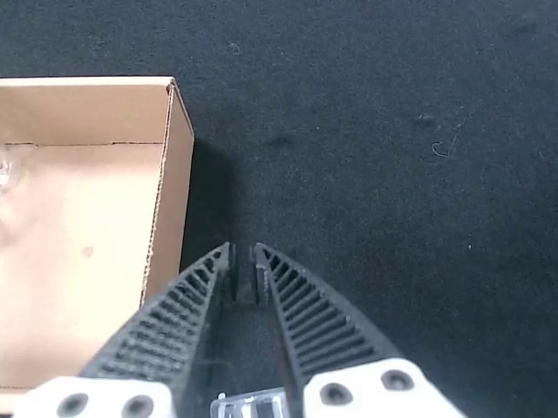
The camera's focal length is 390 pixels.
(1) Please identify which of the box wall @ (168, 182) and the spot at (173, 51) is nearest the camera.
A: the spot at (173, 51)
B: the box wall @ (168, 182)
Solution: B
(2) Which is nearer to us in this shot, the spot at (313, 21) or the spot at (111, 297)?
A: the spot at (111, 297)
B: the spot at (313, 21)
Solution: A
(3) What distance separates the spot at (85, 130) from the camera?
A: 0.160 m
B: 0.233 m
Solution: B
